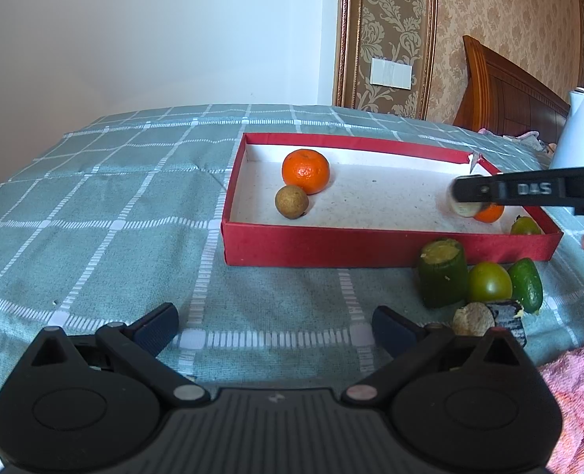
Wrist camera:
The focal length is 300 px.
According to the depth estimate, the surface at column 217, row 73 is 29.4 inches from the camera.
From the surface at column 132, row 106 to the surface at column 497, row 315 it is 36.3 inches.
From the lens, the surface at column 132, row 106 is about 28.0 inches away.
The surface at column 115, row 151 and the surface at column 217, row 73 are 20.9 inches apart.
